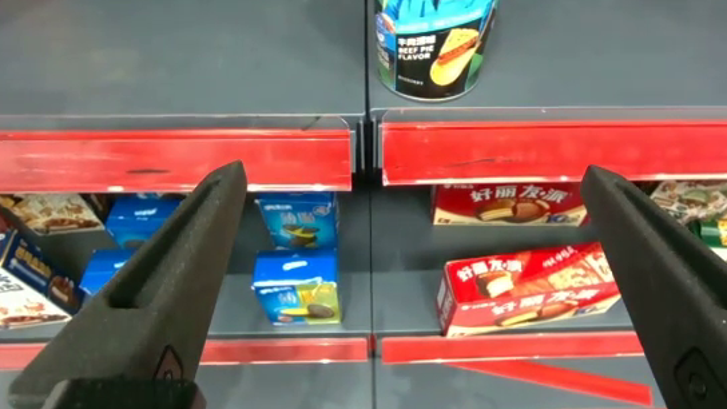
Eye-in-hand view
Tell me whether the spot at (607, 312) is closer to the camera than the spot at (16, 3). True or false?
False
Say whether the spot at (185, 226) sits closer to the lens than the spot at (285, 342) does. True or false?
True
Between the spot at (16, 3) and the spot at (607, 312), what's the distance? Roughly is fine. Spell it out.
Sixty-seven centimetres
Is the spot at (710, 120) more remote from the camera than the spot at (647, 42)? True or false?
False
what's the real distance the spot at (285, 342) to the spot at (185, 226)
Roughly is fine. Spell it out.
Forty-seven centimetres
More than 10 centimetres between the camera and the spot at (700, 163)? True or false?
True
